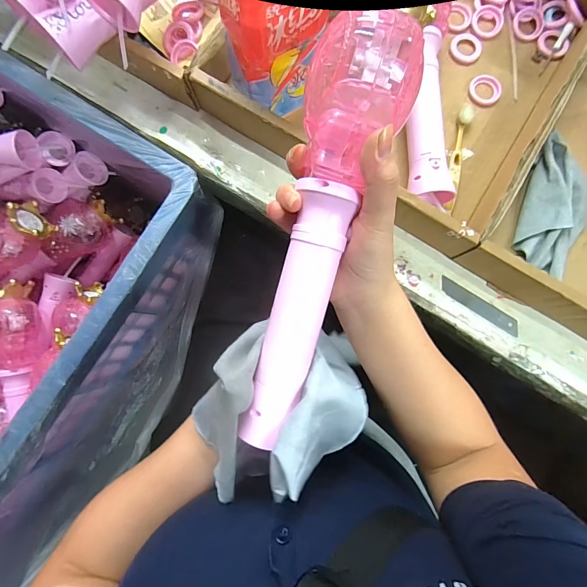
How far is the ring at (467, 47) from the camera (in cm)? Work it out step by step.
Opposite edges: (449, 48), (482, 48)
Actual size ≈ 4.1 cm
Size in the image = 482 - 449 = 33 px
Focal length ≈ 330 px
Depth = focal length · actual size / size in the image = 330 · 4.1 / 33 = 41.0 cm
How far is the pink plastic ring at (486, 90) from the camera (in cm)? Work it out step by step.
Opposite edges: (467, 90), (502, 90)
Actual size ≈ 4.1 cm
Size in the image = 502 - 467 = 35 px
Depth = focal length · actual size / size in the image = 330 · 4.1 / 35 = 38.7 cm
